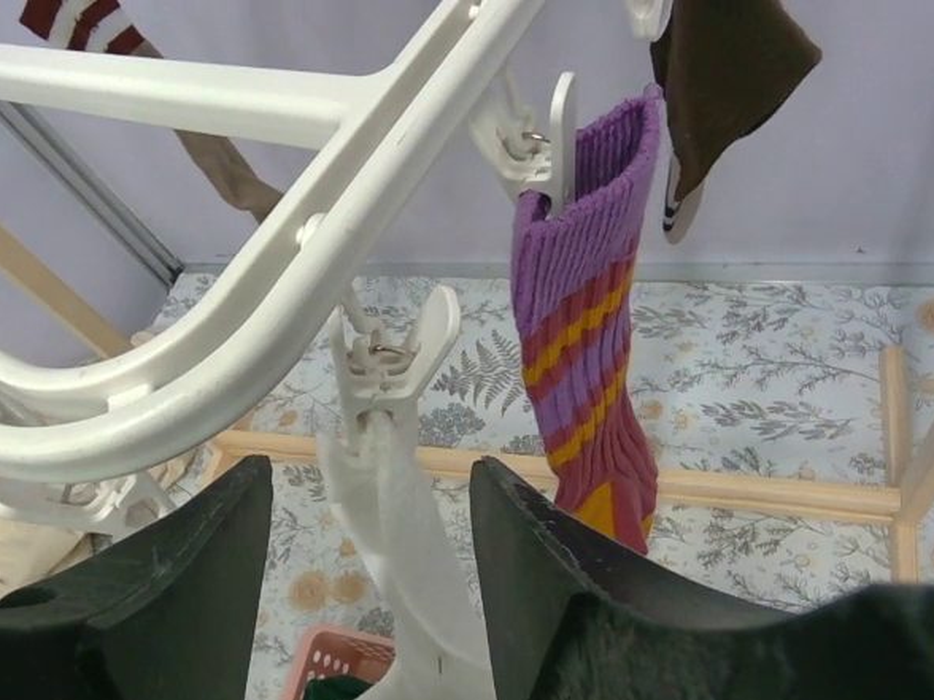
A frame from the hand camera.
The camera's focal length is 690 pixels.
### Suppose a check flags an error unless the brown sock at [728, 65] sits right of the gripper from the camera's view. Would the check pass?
yes

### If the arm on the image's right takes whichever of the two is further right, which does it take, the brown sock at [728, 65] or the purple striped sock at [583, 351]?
the brown sock

